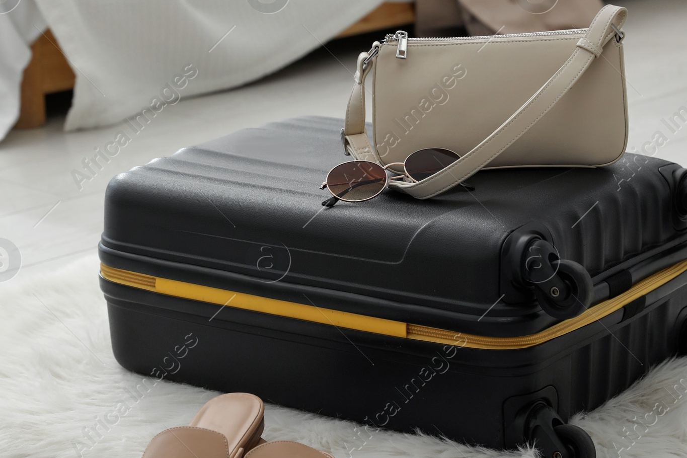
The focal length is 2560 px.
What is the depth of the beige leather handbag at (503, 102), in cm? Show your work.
Edge pixels: (343, 125), (625, 89)
Real size ≈ 29.8 cm
Size in the image = √((625 − 343)² + (125 − 89)²) = 284 px
Depth = focal length × real size ÷ size in the image = 2560 × 29.8 ÷ 284 = 268.6 cm
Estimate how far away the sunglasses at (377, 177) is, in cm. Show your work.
Edge pixels: (321, 186), (458, 159)
Real size ≈ 14.6 cm
Size in the image = √((458 − 321)² + (186 − 159)²) = 140 px
Depth = focal length × real size ÷ size in the image = 2560 × 14.6 ÷ 140 = 267.0 cm
